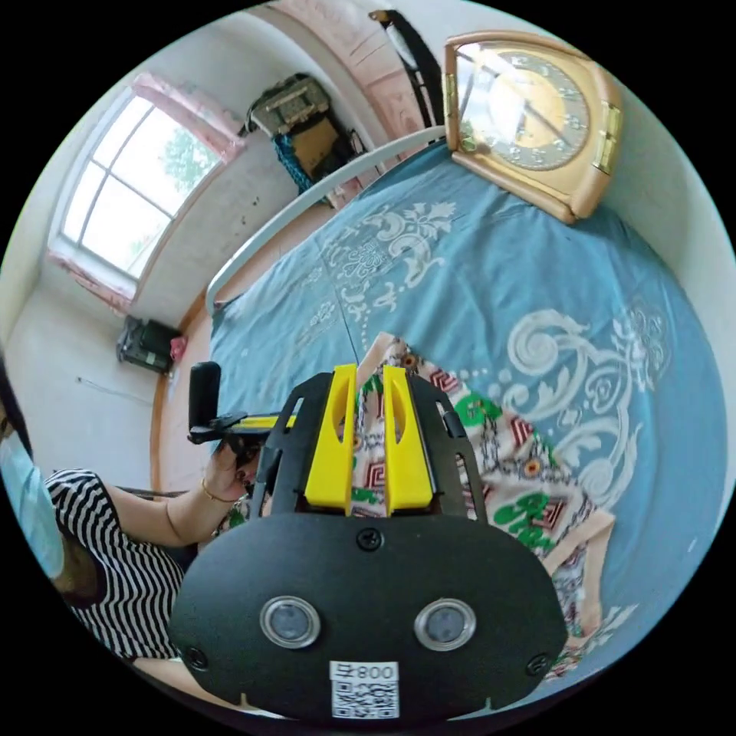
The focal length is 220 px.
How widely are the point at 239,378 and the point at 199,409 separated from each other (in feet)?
0.828

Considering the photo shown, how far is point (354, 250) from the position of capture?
0.417 metres

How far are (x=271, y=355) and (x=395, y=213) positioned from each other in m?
0.416

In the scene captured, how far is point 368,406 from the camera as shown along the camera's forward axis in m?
0.290

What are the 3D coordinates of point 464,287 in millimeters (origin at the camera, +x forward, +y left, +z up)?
(282, -135, 126)

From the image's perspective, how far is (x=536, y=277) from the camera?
0.234m

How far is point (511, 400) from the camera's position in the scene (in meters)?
0.217

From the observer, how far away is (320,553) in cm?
4.0

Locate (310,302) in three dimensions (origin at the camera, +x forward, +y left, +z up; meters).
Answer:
(0.423, 0.128, 0.148)

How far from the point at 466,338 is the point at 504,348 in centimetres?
5.1

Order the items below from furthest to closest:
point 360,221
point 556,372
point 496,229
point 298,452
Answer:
point 360,221, point 496,229, point 556,372, point 298,452

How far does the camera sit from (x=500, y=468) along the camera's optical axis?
7.74 inches

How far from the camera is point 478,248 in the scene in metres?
0.287

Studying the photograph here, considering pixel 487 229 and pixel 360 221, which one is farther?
pixel 360 221

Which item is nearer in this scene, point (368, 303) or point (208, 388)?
point (208, 388)

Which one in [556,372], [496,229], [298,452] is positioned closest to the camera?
[298,452]

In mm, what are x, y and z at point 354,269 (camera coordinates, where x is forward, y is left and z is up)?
(396, 35, 205)

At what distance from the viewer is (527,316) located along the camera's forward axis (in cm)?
23.0

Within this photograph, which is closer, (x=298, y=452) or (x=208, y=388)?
(x=298, y=452)

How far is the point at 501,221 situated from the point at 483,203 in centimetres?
6.7

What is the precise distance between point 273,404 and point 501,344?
39.0 cm

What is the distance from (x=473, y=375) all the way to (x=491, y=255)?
19.6cm

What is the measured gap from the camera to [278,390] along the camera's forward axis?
387mm
